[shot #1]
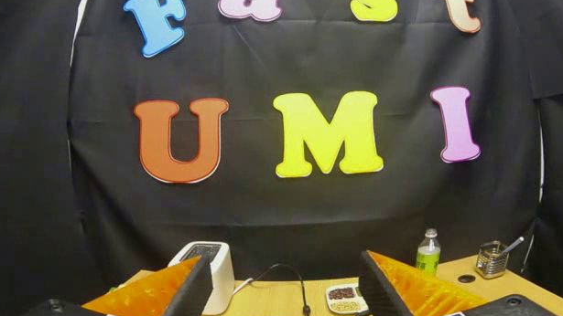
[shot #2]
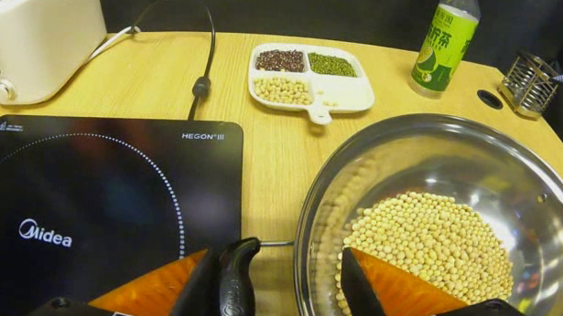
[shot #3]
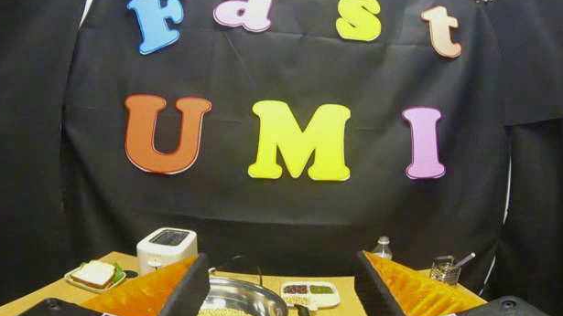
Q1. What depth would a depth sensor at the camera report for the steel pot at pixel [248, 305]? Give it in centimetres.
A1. Approx. 54.1 centimeters

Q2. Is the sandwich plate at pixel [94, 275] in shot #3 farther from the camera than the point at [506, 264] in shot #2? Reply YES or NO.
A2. YES

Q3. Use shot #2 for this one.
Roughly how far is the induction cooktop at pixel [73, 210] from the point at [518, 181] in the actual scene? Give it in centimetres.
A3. Approx. 36.5 centimeters

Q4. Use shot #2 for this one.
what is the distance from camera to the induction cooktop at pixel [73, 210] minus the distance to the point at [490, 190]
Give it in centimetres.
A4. Approx. -6.9 centimeters

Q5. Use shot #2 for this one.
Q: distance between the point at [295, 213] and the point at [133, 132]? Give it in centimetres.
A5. Approx. 14.8 centimeters

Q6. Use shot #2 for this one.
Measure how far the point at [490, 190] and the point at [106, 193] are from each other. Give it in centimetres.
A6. Approx. 32.0 centimeters

